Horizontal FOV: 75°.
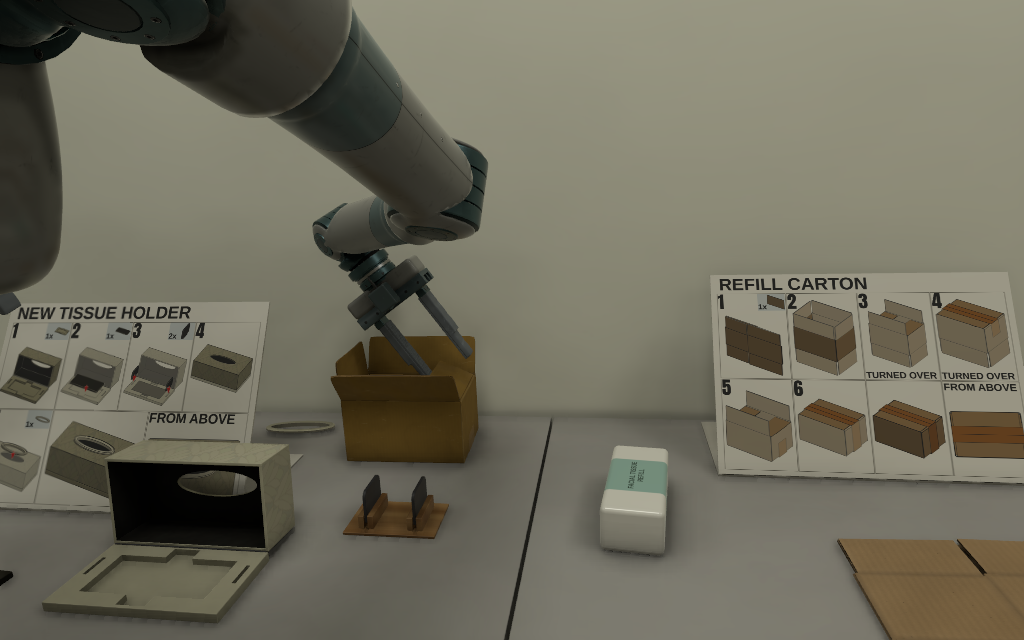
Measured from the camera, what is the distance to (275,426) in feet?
3.886

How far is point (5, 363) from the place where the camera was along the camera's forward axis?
998 millimetres

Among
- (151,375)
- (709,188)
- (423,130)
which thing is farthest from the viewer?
(709,188)

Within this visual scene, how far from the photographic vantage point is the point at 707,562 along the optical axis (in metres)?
0.762

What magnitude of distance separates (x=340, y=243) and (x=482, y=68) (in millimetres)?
375

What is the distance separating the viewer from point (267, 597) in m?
0.731

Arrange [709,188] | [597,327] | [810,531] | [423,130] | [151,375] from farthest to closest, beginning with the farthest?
[597,327] → [709,188] → [151,375] → [810,531] → [423,130]

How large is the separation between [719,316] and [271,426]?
0.785 m

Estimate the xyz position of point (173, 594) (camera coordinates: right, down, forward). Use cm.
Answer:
(-37.4, 30.4, 73.6)

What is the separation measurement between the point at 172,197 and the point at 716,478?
104.3cm

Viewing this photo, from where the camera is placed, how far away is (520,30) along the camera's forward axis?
1.051 m

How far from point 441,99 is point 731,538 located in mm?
789

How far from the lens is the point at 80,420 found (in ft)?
3.138

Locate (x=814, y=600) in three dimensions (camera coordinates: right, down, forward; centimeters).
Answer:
(31.5, 29.2, 69.2)

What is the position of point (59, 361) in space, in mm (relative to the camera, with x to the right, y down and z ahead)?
(-671, 62, 987)

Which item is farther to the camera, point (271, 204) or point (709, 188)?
point (271, 204)

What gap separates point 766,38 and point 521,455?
73.8cm

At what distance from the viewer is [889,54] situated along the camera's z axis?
0.987 metres

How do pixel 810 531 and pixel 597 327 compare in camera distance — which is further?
pixel 597 327

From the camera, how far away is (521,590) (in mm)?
726

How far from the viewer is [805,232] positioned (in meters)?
1.067

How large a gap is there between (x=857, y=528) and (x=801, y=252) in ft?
1.477
